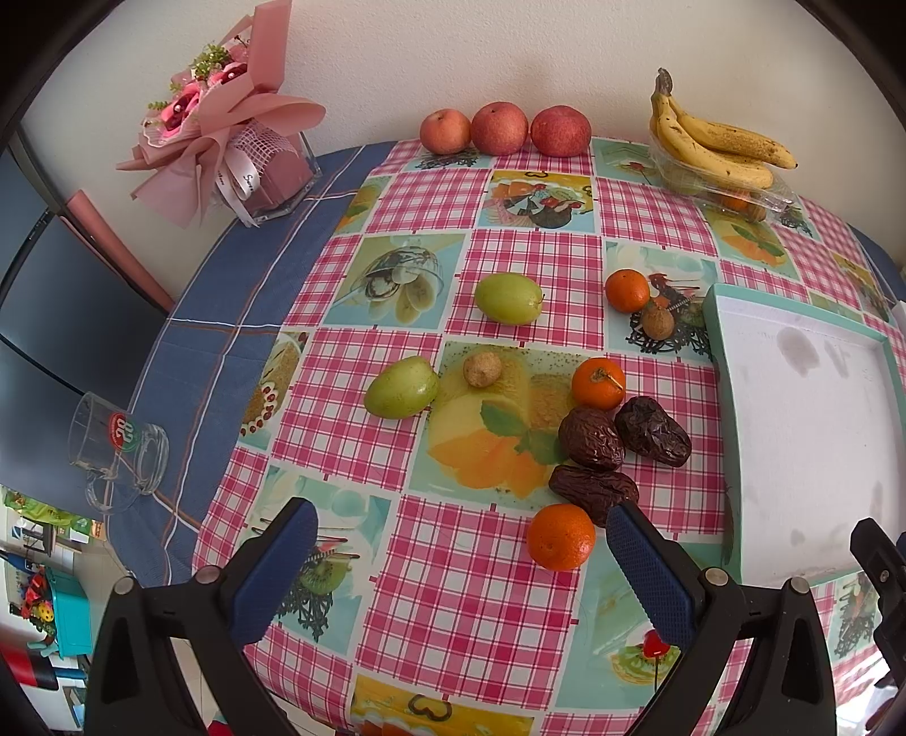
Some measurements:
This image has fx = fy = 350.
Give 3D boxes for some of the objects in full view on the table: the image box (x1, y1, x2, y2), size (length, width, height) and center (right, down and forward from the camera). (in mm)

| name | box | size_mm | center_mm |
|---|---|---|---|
| dried brown date | [614, 396, 691, 467] | [55, 32, 32] | [124, 42, 188] |

